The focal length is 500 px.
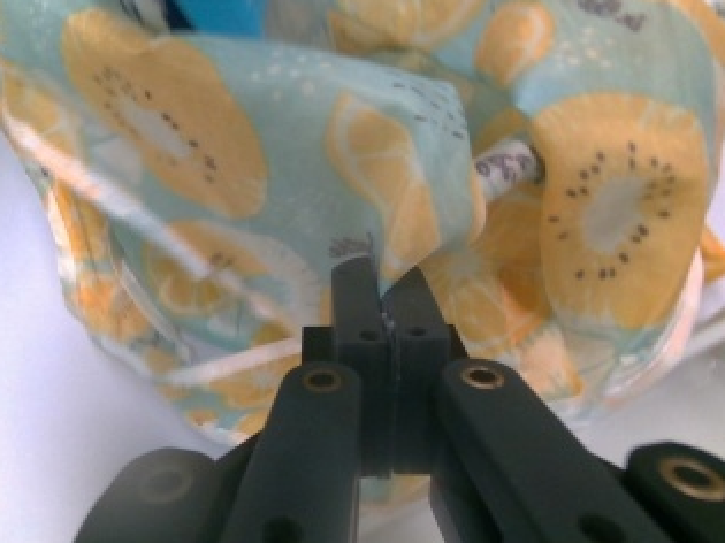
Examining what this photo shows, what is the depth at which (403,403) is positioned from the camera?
82 millimetres

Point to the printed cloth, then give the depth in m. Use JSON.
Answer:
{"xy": [302, 141], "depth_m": 0.105}

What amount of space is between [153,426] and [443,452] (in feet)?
0.566

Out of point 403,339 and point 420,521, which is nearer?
point 403,339

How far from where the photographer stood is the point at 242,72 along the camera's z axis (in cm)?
9.1

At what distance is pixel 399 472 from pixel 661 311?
2.73 inches

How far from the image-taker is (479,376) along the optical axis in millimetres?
75

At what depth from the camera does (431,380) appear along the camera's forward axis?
8.2 centimetres

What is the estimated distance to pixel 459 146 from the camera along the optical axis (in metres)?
0.097

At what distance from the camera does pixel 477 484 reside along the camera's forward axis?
6.1cm

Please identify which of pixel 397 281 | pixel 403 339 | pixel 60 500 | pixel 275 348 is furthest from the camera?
pixel 60 500

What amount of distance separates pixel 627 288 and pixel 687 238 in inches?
0.67

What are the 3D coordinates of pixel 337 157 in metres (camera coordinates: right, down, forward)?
(-0.005, -0.022, 0.096)

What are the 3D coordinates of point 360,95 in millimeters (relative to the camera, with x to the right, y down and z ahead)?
(-1, -32, 91)

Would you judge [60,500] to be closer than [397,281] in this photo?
No

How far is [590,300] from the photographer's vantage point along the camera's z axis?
0.120 meters

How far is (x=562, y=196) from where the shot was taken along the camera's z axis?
0.100m

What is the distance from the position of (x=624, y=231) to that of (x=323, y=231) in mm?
63
